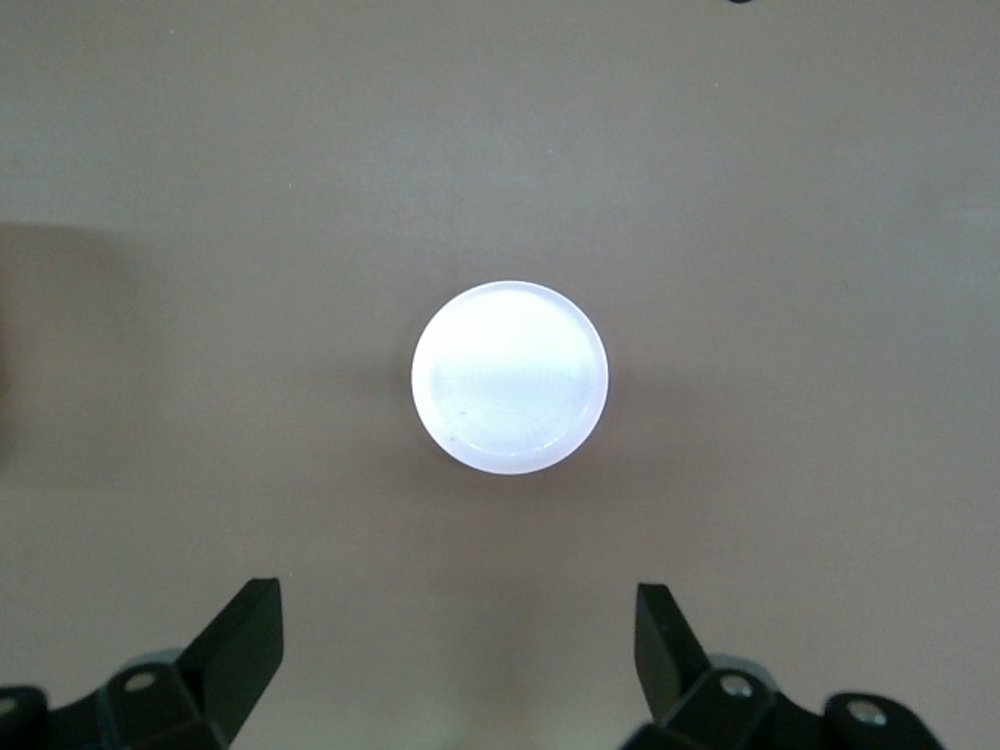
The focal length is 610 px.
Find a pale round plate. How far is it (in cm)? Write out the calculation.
Position in the image: (508, 358)
Edges: (411, 378), (607, 378)
Size in the image = 607 - 411 = 196 px
True size ~ 18.4 cm
Distance = focal length * true size / size in the image = 610 * 18.4 / 196 = 57.3 cm
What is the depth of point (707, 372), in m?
0.588
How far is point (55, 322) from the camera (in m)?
0.580
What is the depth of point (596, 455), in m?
0.602
